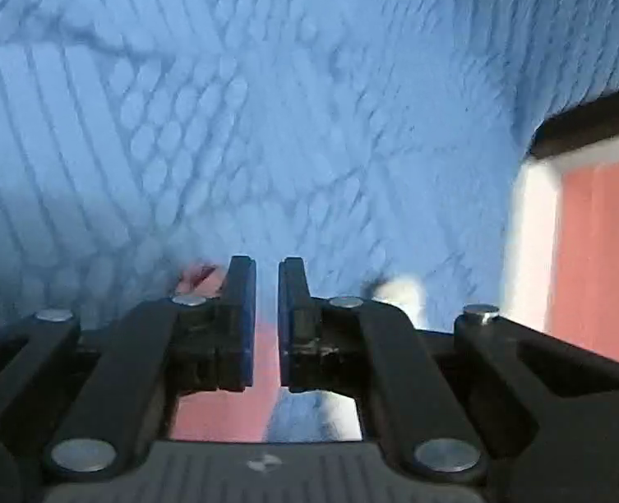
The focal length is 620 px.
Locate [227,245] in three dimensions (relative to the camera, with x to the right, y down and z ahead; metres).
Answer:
(-0.029, -0.002, 0.217)

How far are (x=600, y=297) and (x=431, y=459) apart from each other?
41.6 cm

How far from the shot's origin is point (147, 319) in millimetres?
98

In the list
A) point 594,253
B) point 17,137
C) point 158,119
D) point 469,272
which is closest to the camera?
point 17,137

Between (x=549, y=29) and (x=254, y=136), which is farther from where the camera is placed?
(x=549, y=29)

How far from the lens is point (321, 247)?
0.834ft

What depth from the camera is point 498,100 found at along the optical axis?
0.399 metres

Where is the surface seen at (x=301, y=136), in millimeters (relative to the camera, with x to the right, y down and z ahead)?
(-3, -48, 252)

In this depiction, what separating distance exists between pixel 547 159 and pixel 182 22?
34.0cm

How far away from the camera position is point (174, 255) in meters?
0.200

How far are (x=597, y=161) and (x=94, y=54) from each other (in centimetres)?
42.0

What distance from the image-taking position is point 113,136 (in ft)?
0.606

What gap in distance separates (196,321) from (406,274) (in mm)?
203

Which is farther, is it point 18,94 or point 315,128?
point 315,128

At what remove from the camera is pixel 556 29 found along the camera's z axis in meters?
0.353

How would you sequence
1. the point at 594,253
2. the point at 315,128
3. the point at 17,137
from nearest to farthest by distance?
the point at 17,137, the point at 315,128, the point at 594,253

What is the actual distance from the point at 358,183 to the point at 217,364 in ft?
0.608

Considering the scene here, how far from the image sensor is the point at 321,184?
258mm

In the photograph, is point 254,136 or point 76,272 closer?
point 76,272

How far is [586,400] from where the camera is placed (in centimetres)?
7.2

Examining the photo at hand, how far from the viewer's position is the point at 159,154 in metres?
0.198

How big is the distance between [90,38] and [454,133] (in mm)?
232

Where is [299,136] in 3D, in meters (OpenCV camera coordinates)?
(-0.004, -0.048, 0.252)
